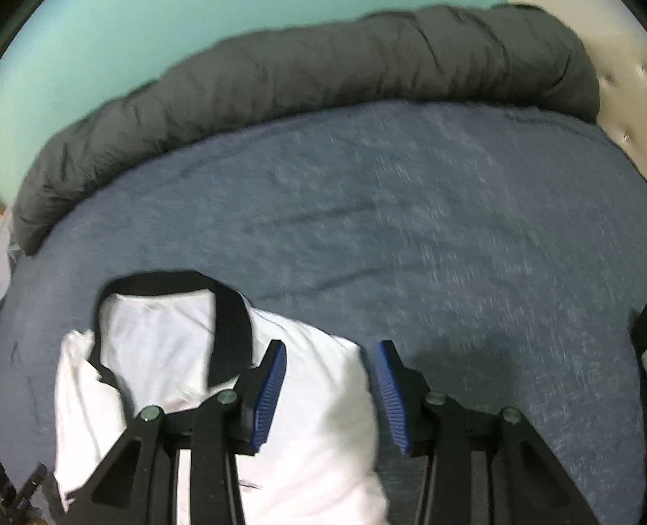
The scene depth at the spot at pixel (430, 214) is 26.7 centimetres.
The scene depth at the spot at pixel (399, 376) is 8.8 centimetres.
The scene depth at the spot at pixel (377, 184) is 30.5 centimetres.
The scene depth at the spot at pixel (496, 329) is 18.5 centimetres.
The scene depth at the spot at pixel (408, 225) is 26.2 centimetres.
The scene depth at the spot at pixel (371, 152) is 34.5 centimetres.
The spot at pixel (146, 376) sits 21.1 centimetres from the camera.
